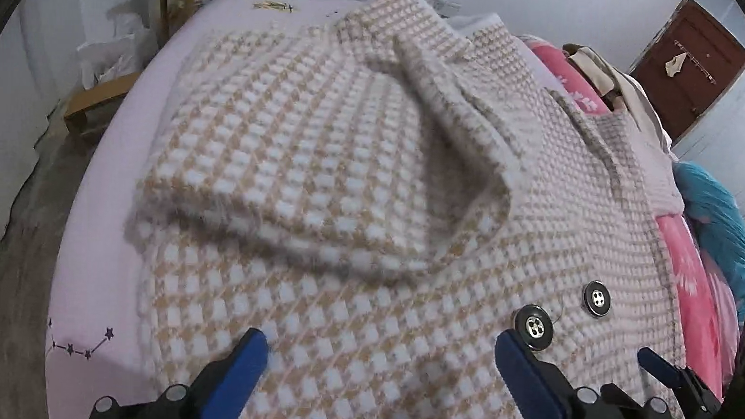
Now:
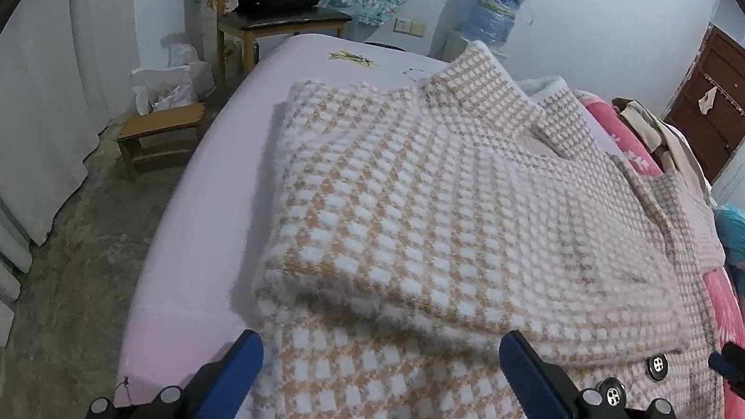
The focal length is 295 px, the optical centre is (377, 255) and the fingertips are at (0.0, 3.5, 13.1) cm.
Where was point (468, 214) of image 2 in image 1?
[343, 127]
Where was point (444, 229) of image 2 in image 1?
[310, 142]
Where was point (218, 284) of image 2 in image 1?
[117, 220]
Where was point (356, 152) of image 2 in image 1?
[233, 79]
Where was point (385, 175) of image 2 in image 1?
[257, 96]
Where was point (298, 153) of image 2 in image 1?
[180, 92]
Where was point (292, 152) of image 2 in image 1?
[180, 92]
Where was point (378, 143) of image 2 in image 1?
[259, 68]
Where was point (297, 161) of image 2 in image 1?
[179, 97]
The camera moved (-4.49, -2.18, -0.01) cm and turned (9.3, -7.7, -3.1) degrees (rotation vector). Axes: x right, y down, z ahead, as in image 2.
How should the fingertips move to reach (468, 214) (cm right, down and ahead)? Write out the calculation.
In image 1: (343, 127)
Lens distortion: small
Without the rotation = (343, 127) rotated by (-9.3, 7.7, 3.1) degrees = (389, 181)
Shift in x = 389 - 468 = -79 px
Pixels from centre = 389 - 377 = 12 px
Depth = (focal length · move right - pixels from centre · move ahead) / shift = (295 · (-4.49) - 12 · (-0.01)) / (-79) = (-1324.55 - (-0.12)) / (-79) = -1324.43 / (-79) = 16.8 cm
Right of the camera ≈ 5.4 cm
Down from the camera ≈ -2.4 cm
Offset = (right, down, depth) - fingertips = (5.4, -2.4, 16.8) - (0.0, 3.5, 13.1) = (5.4, -5.9, 3.7) cm
Would closing now pinch that exact spot? no
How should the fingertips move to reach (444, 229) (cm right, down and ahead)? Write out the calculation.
In image 1: (310, 142)
Lens distortion: small
Without the rotation = (310, 142) rotated by (-9.3, 7.7, 3.1) degrees = (357, 194)
Shift in x = 357 - 444 = -87 px
Pixels from centre = 357 - 377 = -20 px
Depth = (focal length · move right - pixels from centre · move ahead) / shift = (295 · (-4.49) - (-20) · (-0.01)) / (-87) = (-1324.55 - 0.2) / (-87) = -1324.75 / (-87) = 15.2 cm
Right of the camera = (x - centre x) · depth / focal length = (444 - 377) · 15.2 / 295 = 3.5 cm
Down from the camera = (y - centre y) · depth / focal length = (229 - 255) · 15.2 / 295 = -1.3 cm
Offset = (right, down, depth) - fingertips = (3.5, -1.3, 15.2) - (0.0, 3.5, 13.1) = (3.5, -4.8, 2.1) cm
Would closing now pinch that exact spot? no
